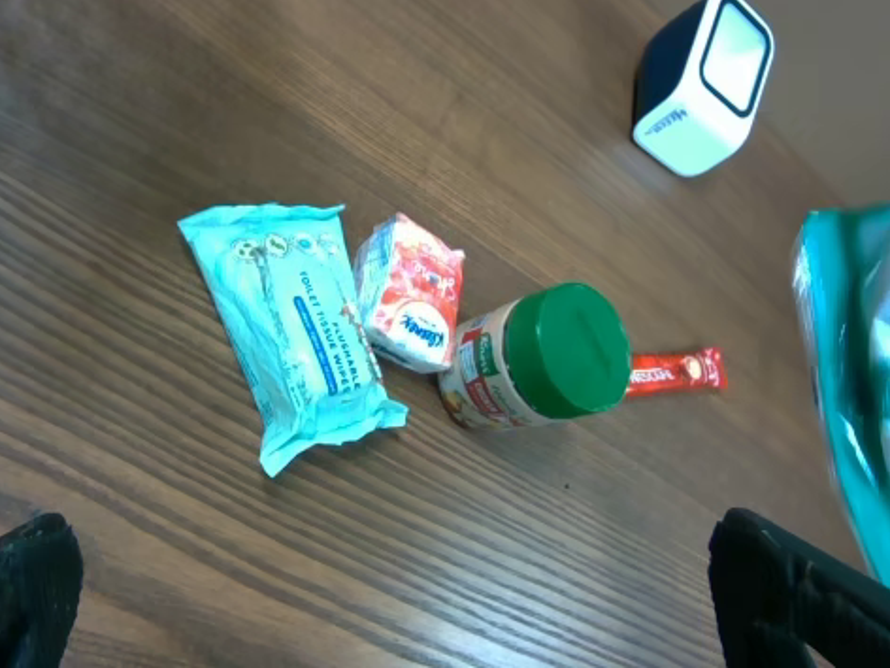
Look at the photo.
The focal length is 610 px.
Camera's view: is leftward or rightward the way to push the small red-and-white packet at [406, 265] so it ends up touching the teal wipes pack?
Leftward
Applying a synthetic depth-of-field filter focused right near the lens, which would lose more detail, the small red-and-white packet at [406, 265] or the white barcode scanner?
The white barcode scanner
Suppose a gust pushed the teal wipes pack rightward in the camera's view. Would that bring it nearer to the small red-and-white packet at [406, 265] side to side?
Yes
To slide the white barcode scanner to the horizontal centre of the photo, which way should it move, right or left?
Left
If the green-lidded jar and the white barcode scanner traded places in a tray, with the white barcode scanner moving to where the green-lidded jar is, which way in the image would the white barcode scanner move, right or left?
Left
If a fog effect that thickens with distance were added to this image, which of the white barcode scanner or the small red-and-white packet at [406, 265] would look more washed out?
The white barcode scanner
